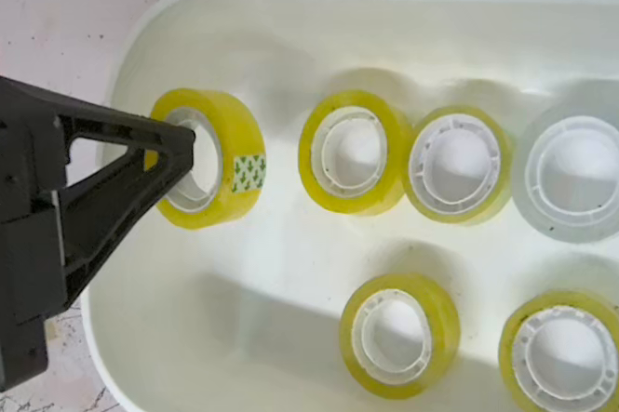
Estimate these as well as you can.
Operator: how wide is the yellow tape roll at (398, 325), more than 60mm?
Robot: no
Operator: Estimate depth: the yellow tape roll at (398, 325).
Robot: roughly 269mm
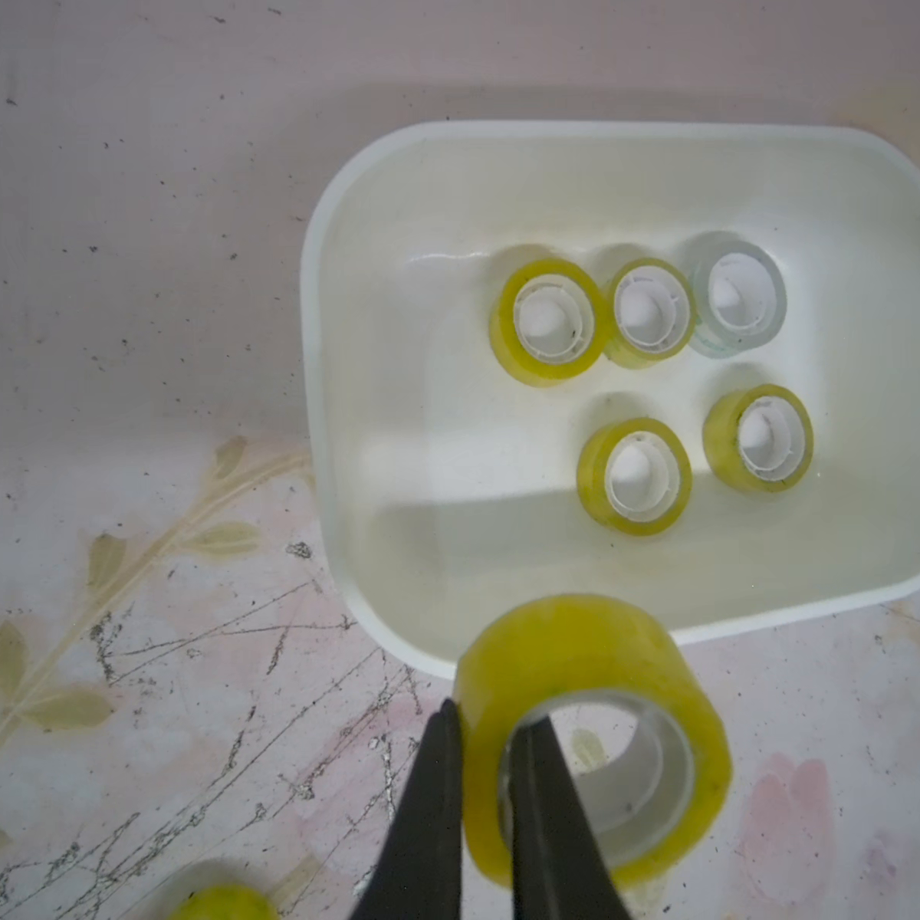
Operator: Estimate depth: the yellow tape roll at (634, 474).
Robot: roughly 239mm
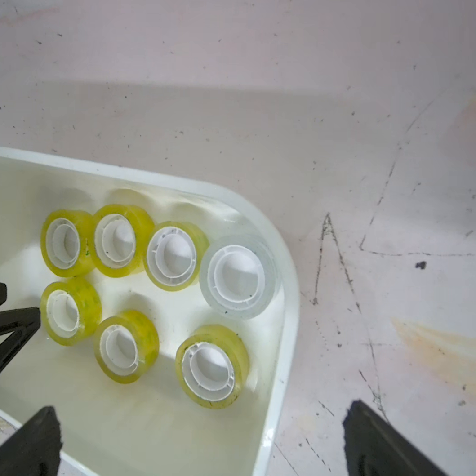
Operator: Estimate depth: the yellow tape roll at (213, 353).
Robot: roughly 206mm
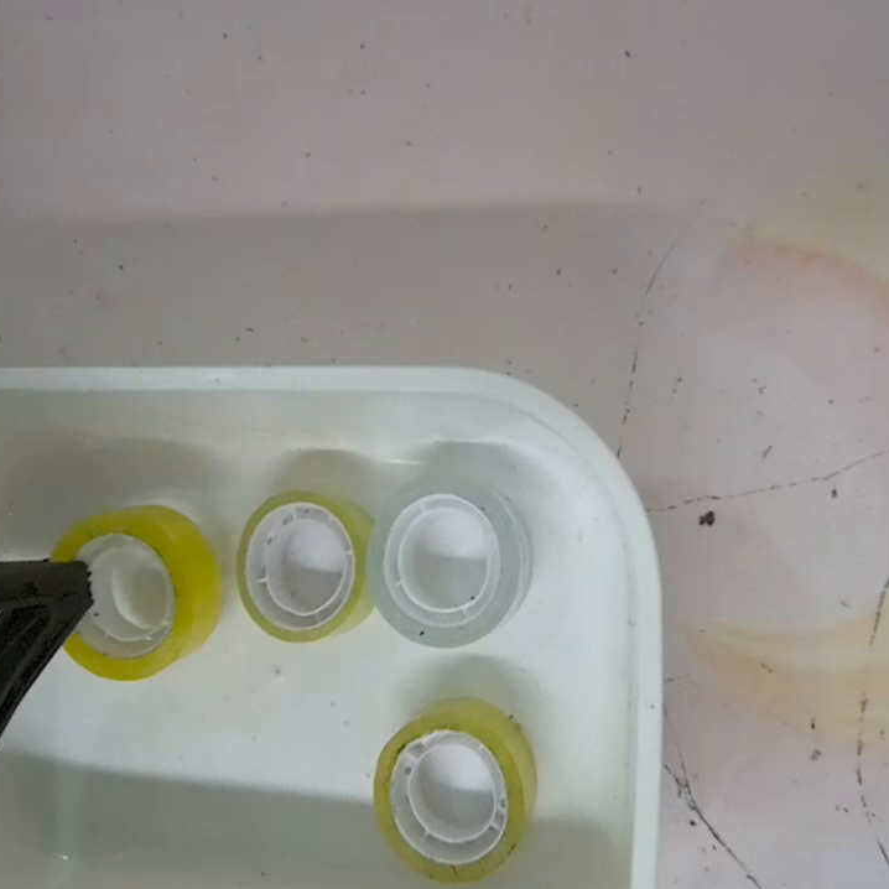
Operator: Estimate depth: the yellow tape roll at (457, 764).
Robot: roughly 257mm
